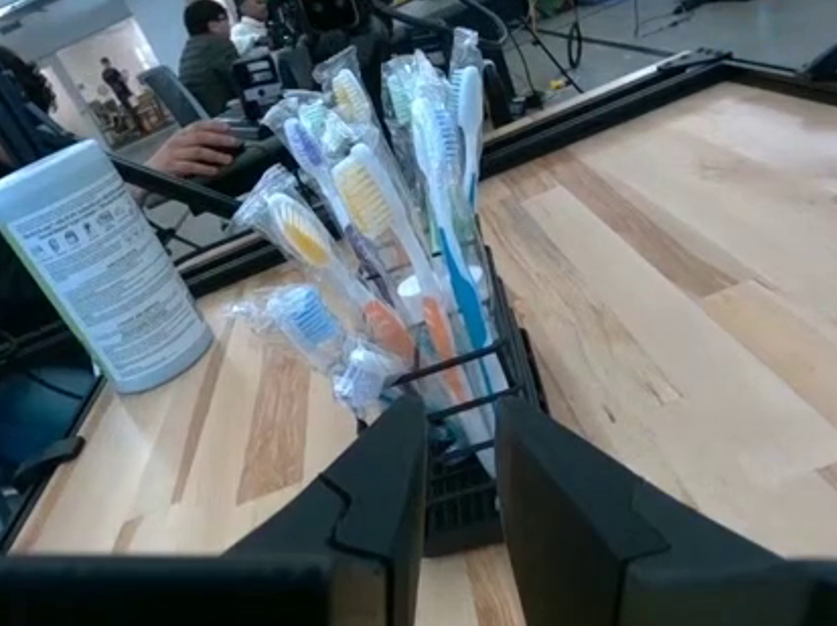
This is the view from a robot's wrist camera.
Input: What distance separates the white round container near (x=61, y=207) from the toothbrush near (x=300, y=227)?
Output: about 388 mm
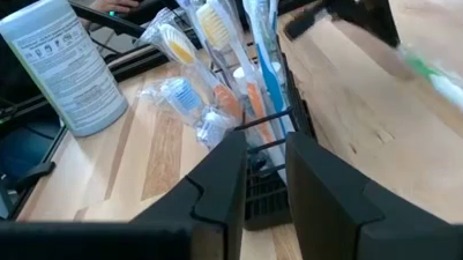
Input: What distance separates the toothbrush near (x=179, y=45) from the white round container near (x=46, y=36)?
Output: about 392 mm
